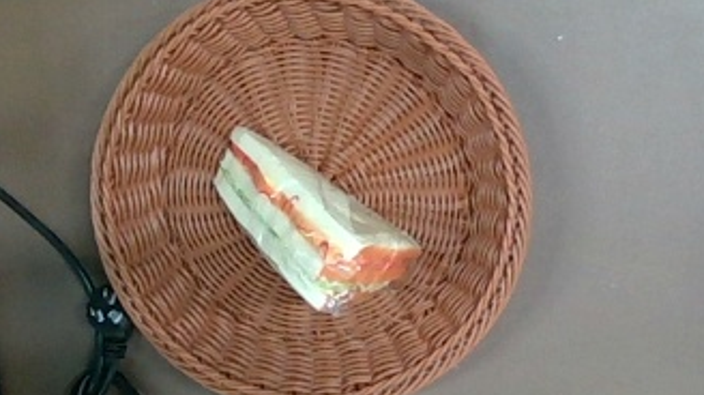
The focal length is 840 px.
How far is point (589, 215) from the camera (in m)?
0.594
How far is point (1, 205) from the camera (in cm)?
61.6
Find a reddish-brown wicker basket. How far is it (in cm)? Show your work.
Pixel: (342, 69)
Endpoints: (93, 194), (531, 194)
Size in pixels = 531 − 93 = 438 px
Physical size ≈ 28.9 cm
Distance = focal length × physical size ÷ size in pixels = 840 × 28.9 ÷ 438 = 55.4 cm
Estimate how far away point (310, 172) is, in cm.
53.4
